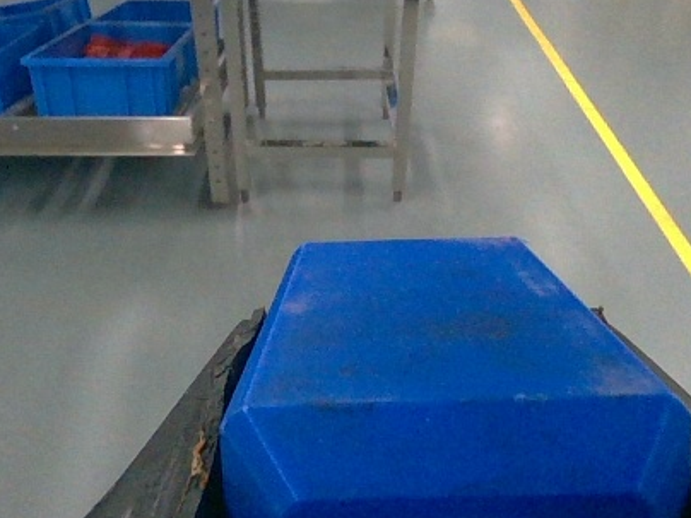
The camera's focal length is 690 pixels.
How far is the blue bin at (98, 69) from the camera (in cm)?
165.9
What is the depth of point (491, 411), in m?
0.065
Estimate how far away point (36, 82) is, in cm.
170.8
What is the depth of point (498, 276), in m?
0.094
